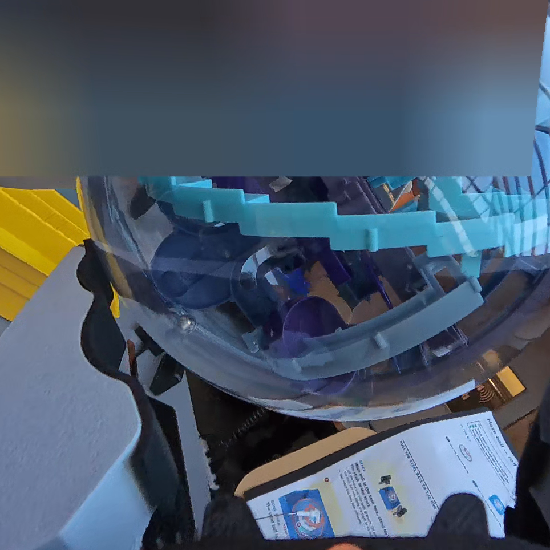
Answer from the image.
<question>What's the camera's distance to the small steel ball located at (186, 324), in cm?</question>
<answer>Approximately 11.8 cm.</answer>
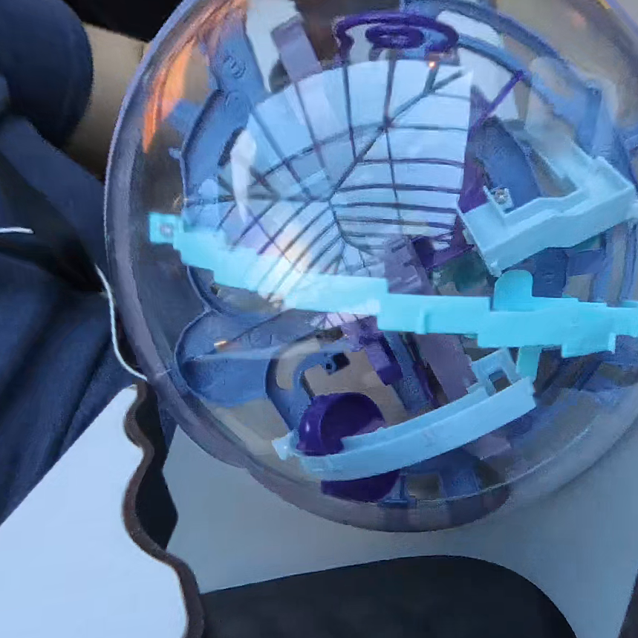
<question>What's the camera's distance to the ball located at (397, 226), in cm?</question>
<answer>Approximately 12.9 cm.</answer>
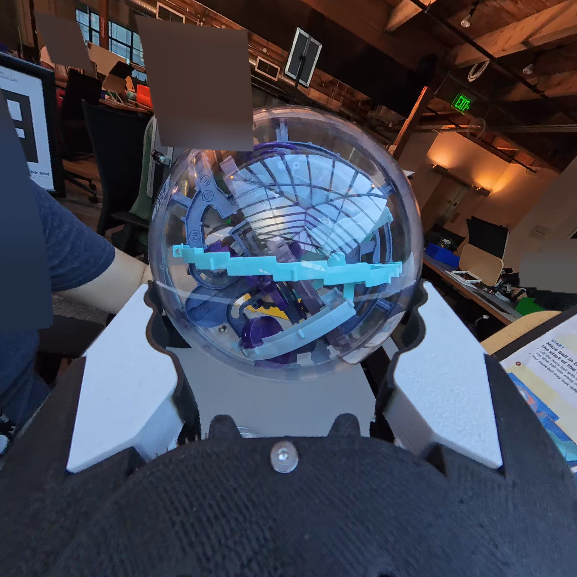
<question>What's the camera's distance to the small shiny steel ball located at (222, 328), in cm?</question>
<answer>Approximately 11.7 cm.</answer>
